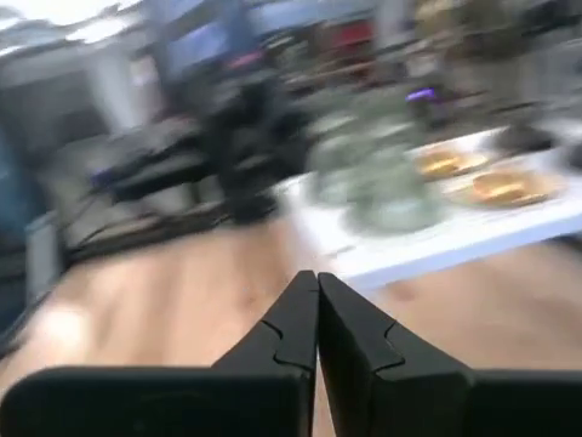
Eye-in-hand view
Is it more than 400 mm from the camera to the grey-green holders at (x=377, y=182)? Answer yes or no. no
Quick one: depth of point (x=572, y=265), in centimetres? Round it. 46
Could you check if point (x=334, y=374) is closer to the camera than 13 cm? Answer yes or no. yes
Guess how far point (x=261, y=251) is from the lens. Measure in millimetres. 655
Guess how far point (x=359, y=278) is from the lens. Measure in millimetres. 235
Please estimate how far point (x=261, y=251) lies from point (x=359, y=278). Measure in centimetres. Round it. 43
